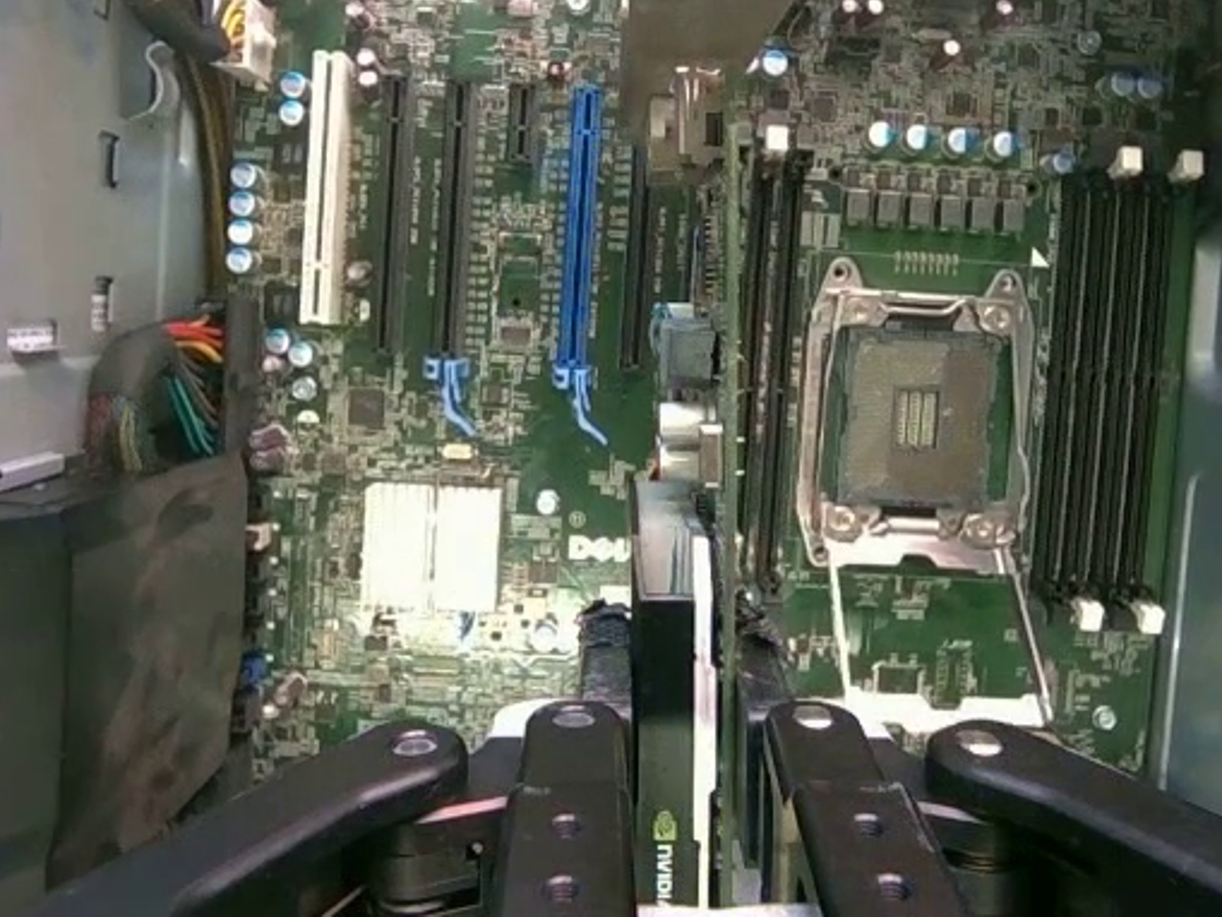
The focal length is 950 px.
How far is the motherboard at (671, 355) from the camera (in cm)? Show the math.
True size: about 30.4 cm
Opposite edges: (268, 358), (1180, 353)
Apparent size = sqrt((1180 - 268)^2 + (358 - 353)^2) = 912 px
Distance from the camera = focal length * true size / apparent size = 950 * 30.4 / 912 = 31.7 cm
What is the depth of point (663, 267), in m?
0.312
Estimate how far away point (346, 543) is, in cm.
31.4
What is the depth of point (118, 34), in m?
0.250
